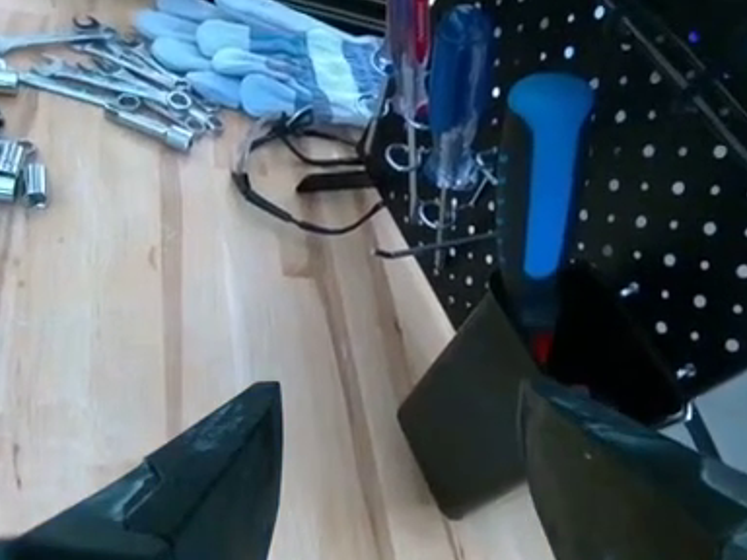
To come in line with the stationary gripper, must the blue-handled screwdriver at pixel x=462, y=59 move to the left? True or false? True
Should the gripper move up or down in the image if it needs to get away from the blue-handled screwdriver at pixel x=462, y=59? Down
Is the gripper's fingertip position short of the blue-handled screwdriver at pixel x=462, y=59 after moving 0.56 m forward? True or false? False
